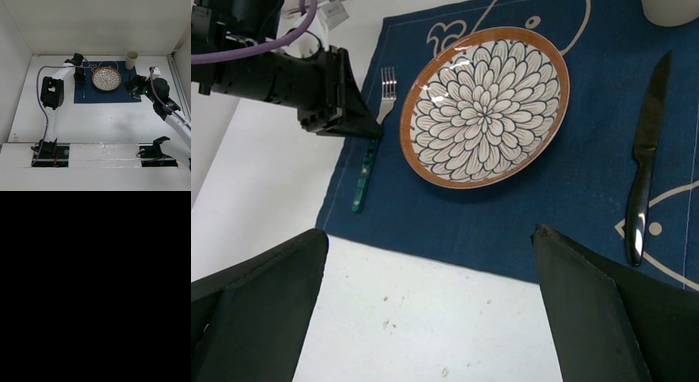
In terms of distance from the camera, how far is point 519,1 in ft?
1.537

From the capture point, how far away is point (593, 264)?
0.099 meters

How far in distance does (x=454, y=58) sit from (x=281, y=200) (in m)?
0.353

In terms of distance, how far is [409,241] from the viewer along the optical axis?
429mm

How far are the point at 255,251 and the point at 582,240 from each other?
0.492m

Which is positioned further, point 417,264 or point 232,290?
point 417,264

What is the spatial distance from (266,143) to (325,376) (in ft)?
1.384

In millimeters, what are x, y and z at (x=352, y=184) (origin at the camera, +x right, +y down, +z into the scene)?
(-131, -10, 506)

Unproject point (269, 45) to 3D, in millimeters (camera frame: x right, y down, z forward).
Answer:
(-172, -142, 344)

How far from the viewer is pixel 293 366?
115mm

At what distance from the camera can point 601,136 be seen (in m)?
0.359

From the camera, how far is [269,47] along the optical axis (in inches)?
13.60

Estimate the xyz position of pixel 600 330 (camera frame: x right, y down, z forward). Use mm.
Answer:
(38, 34, 88)

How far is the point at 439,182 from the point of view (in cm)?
39.7

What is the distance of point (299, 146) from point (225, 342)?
566mm

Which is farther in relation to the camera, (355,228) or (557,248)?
(355,228)

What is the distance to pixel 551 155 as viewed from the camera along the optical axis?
1.240ft

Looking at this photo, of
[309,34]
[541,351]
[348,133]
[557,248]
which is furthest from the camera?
[348,133]

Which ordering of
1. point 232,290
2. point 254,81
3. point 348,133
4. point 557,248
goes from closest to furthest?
point 232,290 → point 557,248 → point 254,81 → point 348,133

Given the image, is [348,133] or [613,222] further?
[348,133]

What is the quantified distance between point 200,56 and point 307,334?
0.341 m

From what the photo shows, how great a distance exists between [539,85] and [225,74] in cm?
32.1

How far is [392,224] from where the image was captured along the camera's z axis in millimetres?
449
